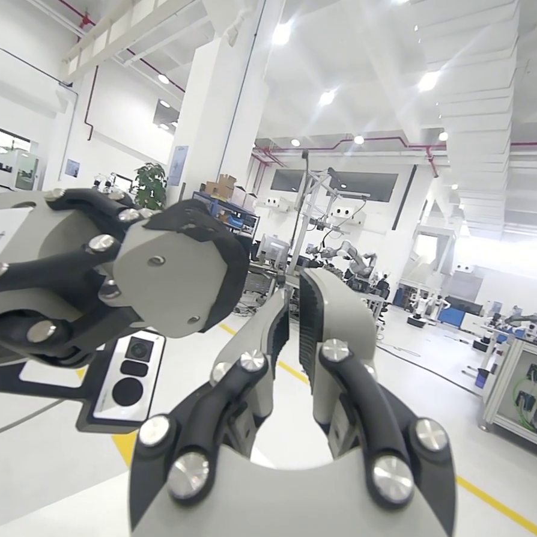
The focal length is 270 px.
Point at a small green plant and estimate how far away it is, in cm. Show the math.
Position in the image: (151, 182)
Endpoints: (135, 186), (166, 186)
Apparent size = 166 − 135 = 31 px
Physical size ≈ 54.6 cm
Depth = focal length × physical size / apparent size = 270 × 54.6 / 31 = 475.5 cm
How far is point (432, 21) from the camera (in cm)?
346.4
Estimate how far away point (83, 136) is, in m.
6.43
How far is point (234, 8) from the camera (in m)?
4.28
